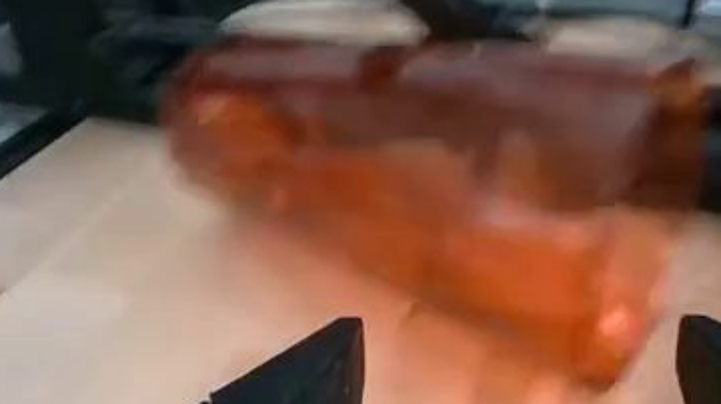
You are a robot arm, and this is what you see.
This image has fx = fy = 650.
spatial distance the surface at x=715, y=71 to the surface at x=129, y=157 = 27.7cm.
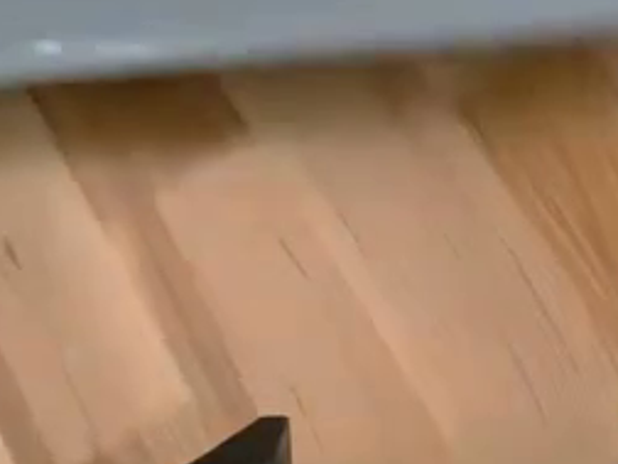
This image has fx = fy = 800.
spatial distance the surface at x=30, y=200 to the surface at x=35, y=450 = 6.2cm.
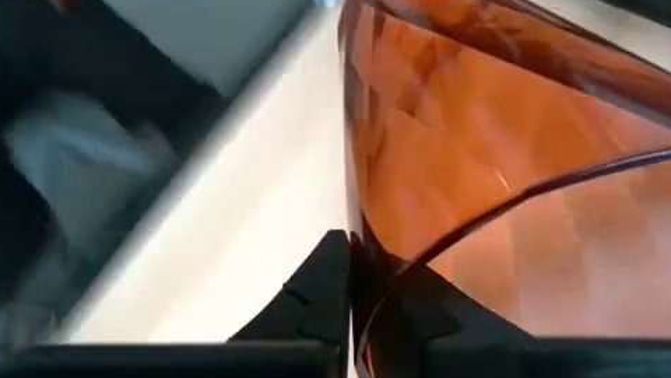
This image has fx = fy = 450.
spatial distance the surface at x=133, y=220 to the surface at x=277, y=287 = 10.8cm.
